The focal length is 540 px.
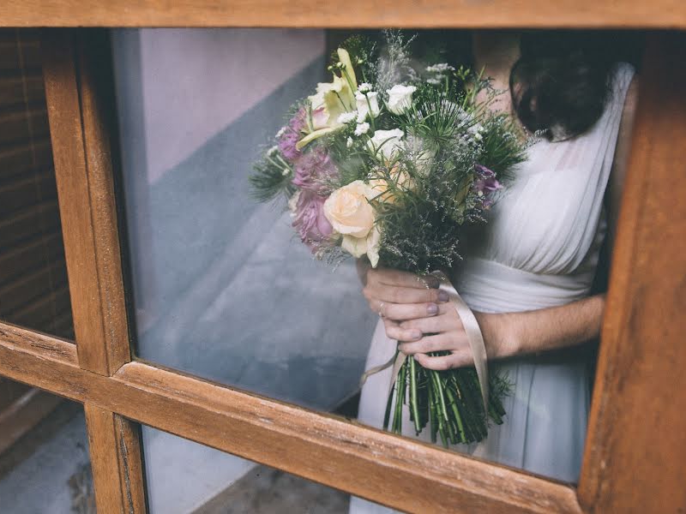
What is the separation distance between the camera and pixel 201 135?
1.28 meters

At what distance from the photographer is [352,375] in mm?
1173

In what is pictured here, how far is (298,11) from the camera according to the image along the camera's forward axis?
0.45 meters

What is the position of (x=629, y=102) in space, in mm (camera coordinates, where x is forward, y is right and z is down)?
(561, 298, -161)

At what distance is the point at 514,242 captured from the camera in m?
0.96

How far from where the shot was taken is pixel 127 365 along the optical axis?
0.73m

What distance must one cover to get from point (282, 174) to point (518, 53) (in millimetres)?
412

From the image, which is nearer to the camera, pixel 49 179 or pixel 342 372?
pixel 342 372

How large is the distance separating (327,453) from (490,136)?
48 cm

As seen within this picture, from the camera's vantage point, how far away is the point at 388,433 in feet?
1.92

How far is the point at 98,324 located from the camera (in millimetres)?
722

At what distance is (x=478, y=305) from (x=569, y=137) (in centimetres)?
32

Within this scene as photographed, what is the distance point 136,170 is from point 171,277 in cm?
34

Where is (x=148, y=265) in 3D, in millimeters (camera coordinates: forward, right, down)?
(996, -356, 15)

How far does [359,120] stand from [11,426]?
3.91 ft

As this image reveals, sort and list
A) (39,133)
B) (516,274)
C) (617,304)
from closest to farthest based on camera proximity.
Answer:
1. (617,304)
2. (516,274)
3. (39,133)

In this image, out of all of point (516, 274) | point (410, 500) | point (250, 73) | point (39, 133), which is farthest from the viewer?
point (39, 133)

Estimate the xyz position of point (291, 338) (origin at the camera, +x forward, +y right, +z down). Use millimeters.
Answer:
(1549, -148, 234)

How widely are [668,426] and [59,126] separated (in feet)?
2.36

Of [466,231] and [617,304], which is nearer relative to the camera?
[617,304]

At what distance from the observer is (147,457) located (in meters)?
0.83

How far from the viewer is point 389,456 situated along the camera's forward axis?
1.86 ft

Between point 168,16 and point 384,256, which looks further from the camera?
point 384,256
